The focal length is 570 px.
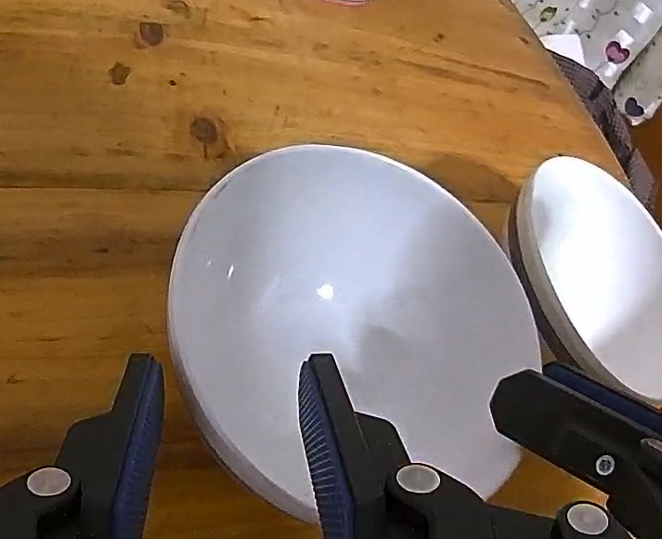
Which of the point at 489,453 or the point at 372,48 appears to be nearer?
the point at 489,453

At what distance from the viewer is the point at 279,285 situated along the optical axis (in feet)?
0.524

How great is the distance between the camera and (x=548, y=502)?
221mm

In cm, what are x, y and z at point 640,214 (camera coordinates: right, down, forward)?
(15.2, -2.3, 24.8)

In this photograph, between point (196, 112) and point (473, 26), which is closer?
point (196, 112)

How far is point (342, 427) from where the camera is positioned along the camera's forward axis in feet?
0.315

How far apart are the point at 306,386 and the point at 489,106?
28.7 centimetres

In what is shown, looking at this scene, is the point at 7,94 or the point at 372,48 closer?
the point at 7,94

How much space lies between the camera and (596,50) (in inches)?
33.08

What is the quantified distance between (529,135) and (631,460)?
274 millimetres

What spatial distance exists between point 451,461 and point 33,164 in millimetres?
176

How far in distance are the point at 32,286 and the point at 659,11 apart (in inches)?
37.04

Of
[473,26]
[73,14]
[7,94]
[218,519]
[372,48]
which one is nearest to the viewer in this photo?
[218,519]

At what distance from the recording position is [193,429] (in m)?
0.174

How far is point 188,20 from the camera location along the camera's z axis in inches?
10.48

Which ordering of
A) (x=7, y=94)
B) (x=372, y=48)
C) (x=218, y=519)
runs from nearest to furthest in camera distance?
(x=218, y=519), (x=7, y=94), (x=372, y=48)

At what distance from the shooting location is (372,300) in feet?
0.581

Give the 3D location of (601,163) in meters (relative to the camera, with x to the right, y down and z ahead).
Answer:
(0.202, -0.073, 0.383)

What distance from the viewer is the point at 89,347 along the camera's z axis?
0.558ft

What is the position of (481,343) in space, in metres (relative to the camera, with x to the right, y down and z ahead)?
(0.047, 0.023, 0.173)

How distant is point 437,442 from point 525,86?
311 millimetres

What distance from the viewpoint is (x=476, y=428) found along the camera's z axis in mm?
159

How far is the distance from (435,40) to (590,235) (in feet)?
0.599
